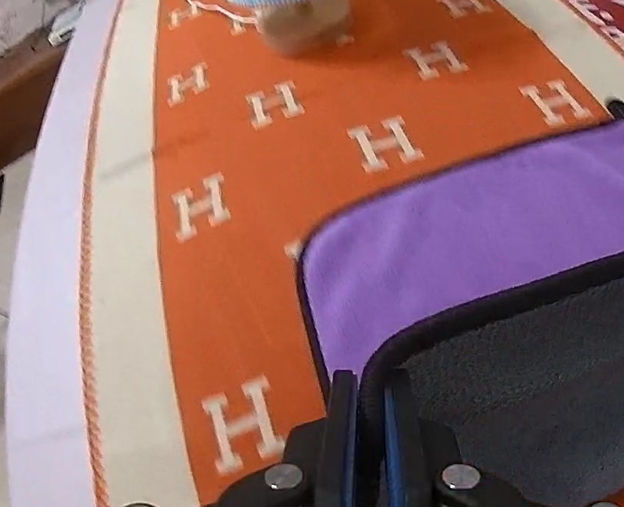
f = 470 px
In this image, the depth of the point at (118, 217) is roughly 0.383 m.
distance from the point at (432, 103) to the point at (309, 196) is roughly 0.129 m
The point at (432, 103) is at a depth of 0.361 m.
Out of the point at (113, 83) and the point at (529, 86), closest to the camera is the point at (529, 86).
The Euclidean distance from the point at (529, 86) to the point at (606, 131) measures 0.081 m.
Measured from the camera, the point at (606, 131) is 0.299 m away.
From the lens, the point at (309, 196) is about 0.341 m away.
The point at (509, 99) lies at roughly 0.347 m from the camera.
